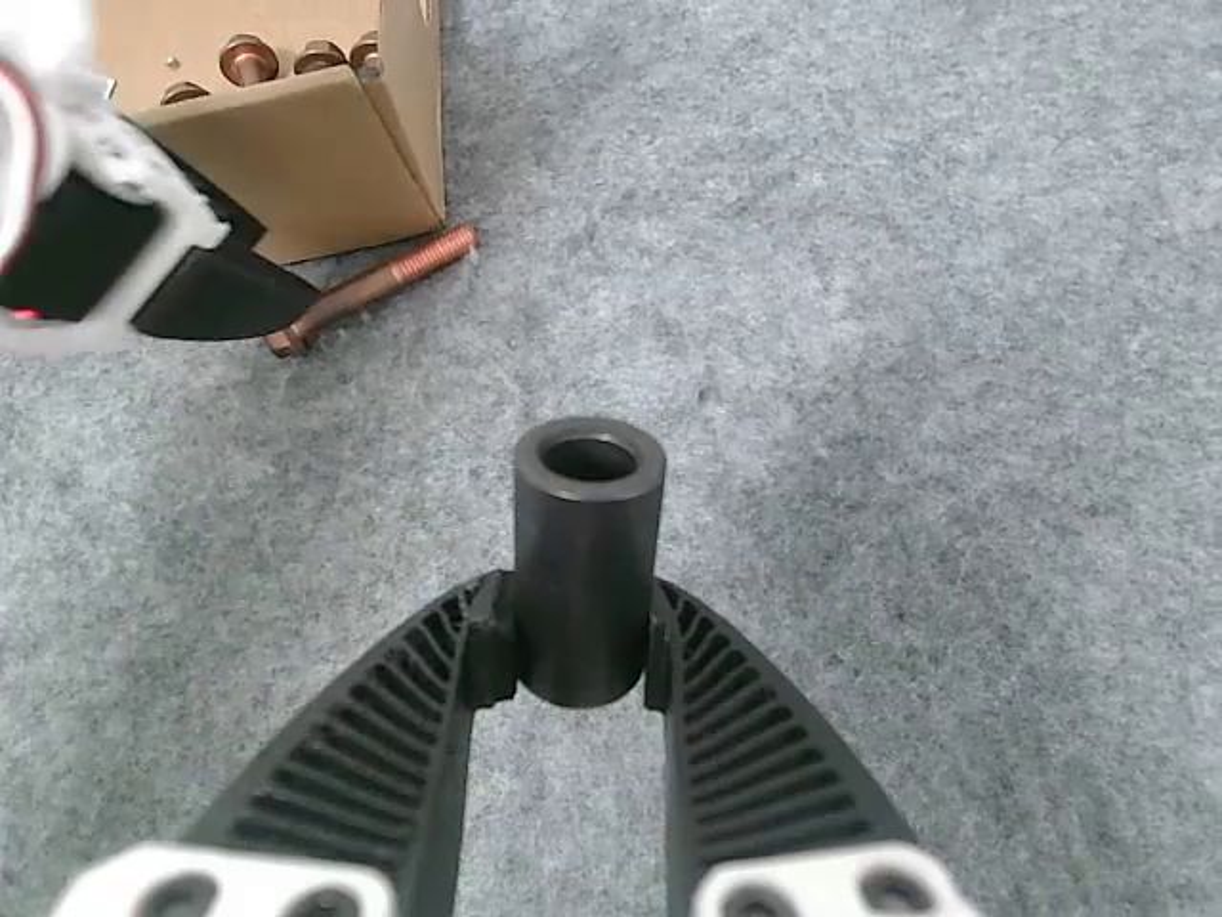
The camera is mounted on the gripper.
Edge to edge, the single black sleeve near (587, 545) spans 1.9cm.
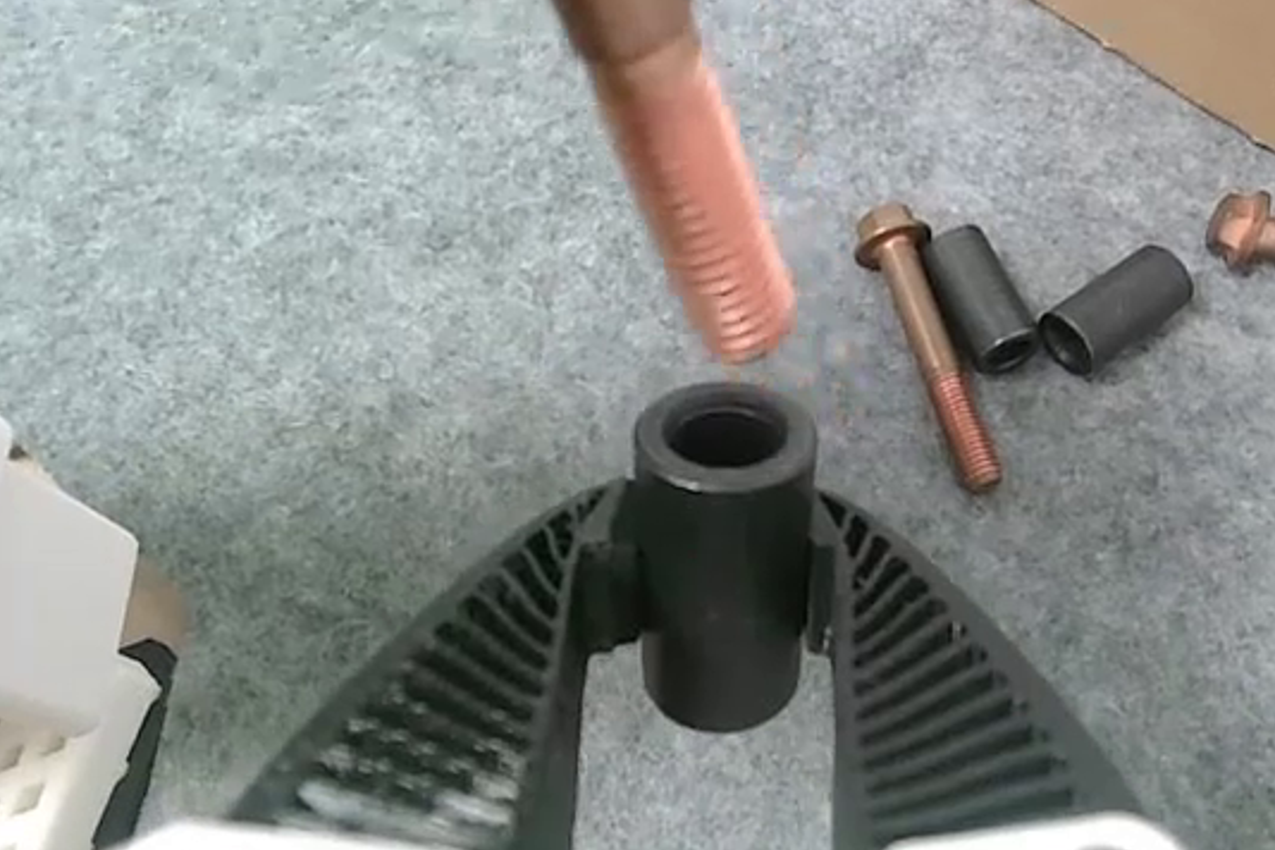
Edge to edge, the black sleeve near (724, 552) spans 1.9cm.
